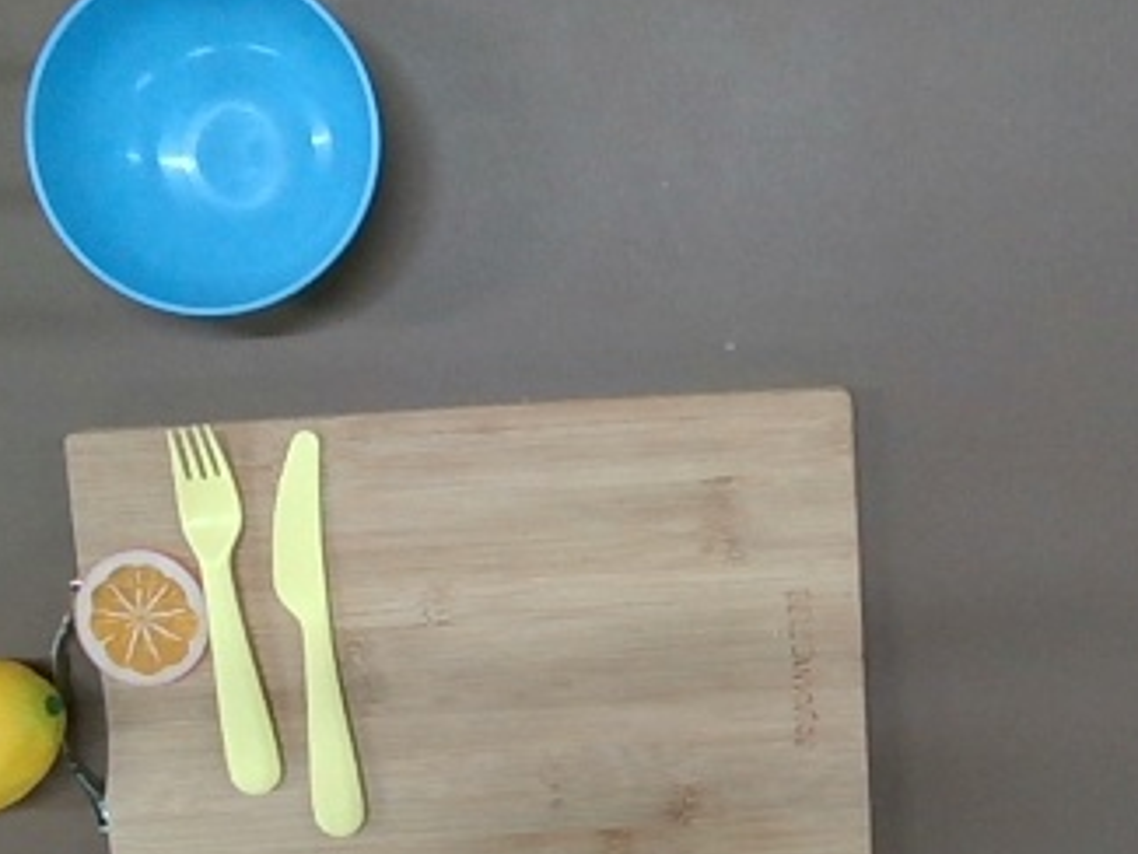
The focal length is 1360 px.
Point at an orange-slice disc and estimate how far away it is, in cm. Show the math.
Location: (138, 603)
Endpoints: (140, 551), (140, 684)
Apparent size = 684 - 551 = 133 px
Real size: about 5.7 cm
Distance = focal length * real size / apparent size = 1360 * 5.7 / 133 = 58.3 cm
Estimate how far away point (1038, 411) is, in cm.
57.7
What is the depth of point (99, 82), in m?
0.524
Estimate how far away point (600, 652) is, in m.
0.575
